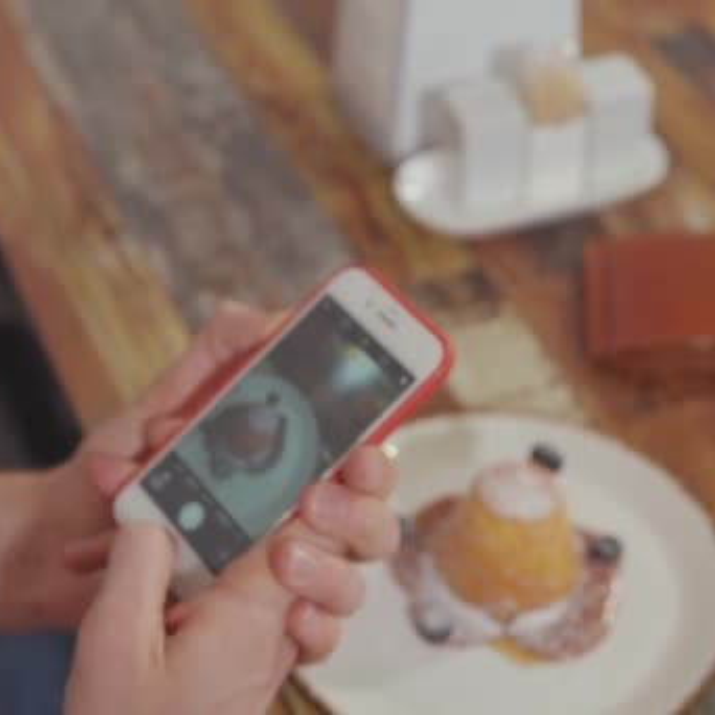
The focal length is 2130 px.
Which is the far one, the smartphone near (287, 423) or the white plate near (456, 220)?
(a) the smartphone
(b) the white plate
b
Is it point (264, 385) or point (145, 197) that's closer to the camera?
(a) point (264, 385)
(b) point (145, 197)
a
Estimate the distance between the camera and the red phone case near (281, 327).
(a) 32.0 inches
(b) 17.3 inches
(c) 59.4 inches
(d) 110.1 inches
a
